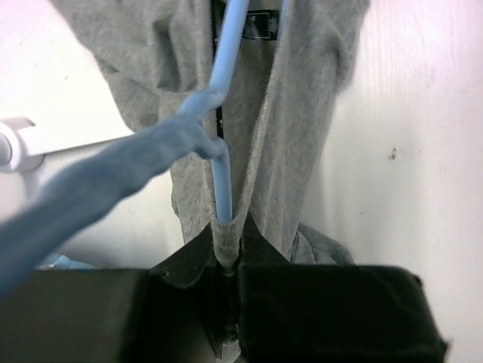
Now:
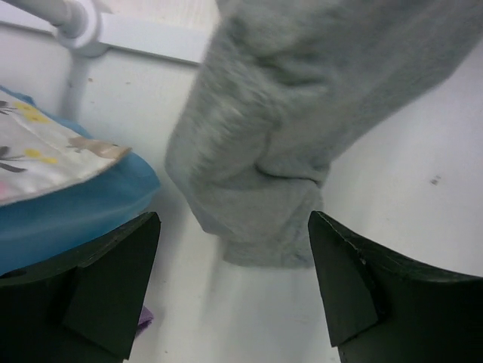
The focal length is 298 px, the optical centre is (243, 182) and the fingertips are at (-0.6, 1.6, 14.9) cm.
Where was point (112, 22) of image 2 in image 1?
[31, 134]
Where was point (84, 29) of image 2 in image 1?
[11, 151]
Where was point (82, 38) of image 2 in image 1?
[13, 160]
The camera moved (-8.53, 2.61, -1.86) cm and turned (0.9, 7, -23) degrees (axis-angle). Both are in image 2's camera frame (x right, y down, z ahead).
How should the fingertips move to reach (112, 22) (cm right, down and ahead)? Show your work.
Same point in image 1: (31, 134)
Lens distortion: small
With the camera's turn undone = (31, 134) rotated by (-0.9, -7, 23) degrees = (13, 41)
Parallax in x = 13 − 112 = -99 px
Pixels from centre = 13 − 243 = -230 px
Depth = (focal length × move right − pixels from centre × move ahead) ÷ parallax = (298 × (-8.53) − (-230) × (-1.86)) ÷ (-99) = (-2541.94 − 427.8) ÷ (-99) = -2969.74 ÷ (-99) = 30.0 cm
Right of the camera ≈ -13.4 cm
Down from the camera ≈ -16.2 cm
Offset = (right, down, depth) − fingertips = (-13.4, -16.2, 30.0) − (-0.6, 1.6, 14.9) = (-12.8, -17.8, 15.1) cm
Between the fingers? no
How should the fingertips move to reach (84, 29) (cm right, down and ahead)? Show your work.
Same point in image 1: (11, 151)
Lens distortion: small
With the camera's turn undone = (11, 151) rotated by (-0.9, -7, 23) degrees = (-17, 48)
Parallax in x = -17 − 84 = -101 px
Pixels from centre = -17 − 243 = -260 px
Depth = (focal length × move right − pixels from centre × move ahead) ÷ parallax = (298 × (-8.53) − (-260) × (-1.86)) ÷ (-101) = (-2541.94 − 483.6) ÷ (-101) = -3025.54 ÷ (-101) = 30.0 cm
Right of the camera ≈ -16.3 cm
Down from the camera ≈ -15.5 cm
Offset = (right, down, depth) − fingertips = (-16.3, -15.5, 30.0) − (-0.6, 1.6, 14.9) = (-15.7, -17.1, 15.1) cm
Between the fingers? no
